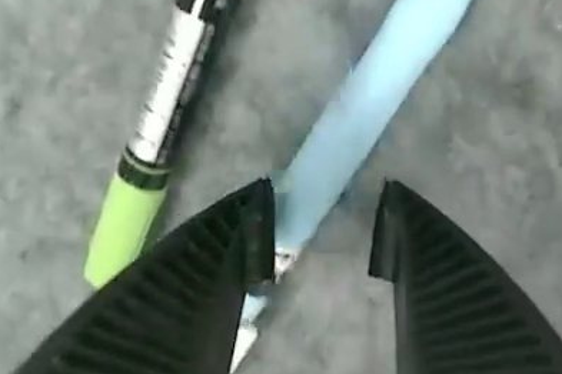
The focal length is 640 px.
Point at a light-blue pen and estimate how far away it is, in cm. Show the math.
Pixel: (378, 66)
Endpoints: (349, 75), (396, 108)
Size in the image = sqrt((396 - 349)**2 + (108 - 75)**2) = 57 px
Real size ~ 1.1 cm
Distance = focal length * real size / size in the image = 640 * 1.1 / 57 = 12.4 cm
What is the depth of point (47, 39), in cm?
12.1
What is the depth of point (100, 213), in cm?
13.1
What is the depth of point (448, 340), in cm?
9.0
